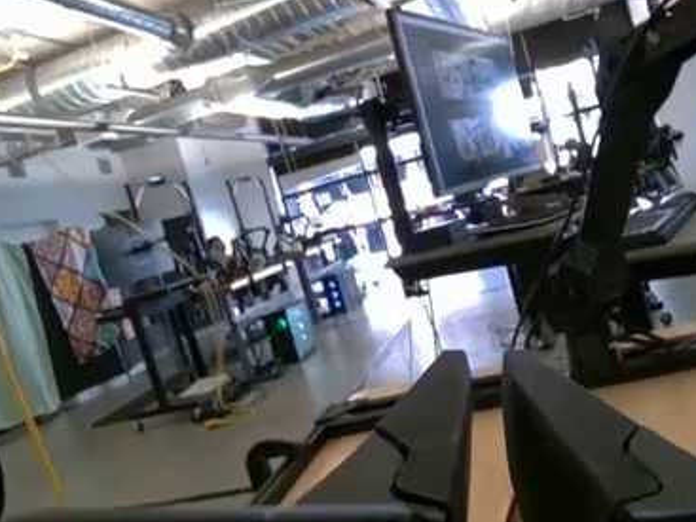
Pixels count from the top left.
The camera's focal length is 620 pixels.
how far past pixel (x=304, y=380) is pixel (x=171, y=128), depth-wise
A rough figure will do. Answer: 1.2 m
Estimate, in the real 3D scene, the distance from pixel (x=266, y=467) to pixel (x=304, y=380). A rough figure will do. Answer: 3.8 m
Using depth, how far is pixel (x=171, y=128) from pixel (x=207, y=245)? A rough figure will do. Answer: 1.4 m
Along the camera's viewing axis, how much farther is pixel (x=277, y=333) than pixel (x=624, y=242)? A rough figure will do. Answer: 3.9 m
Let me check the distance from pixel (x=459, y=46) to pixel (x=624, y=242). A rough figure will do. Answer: 0.7 m
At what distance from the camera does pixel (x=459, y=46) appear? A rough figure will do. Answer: 1.5 m
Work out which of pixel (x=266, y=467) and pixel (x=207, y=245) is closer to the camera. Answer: pixel (x=266, y=467)
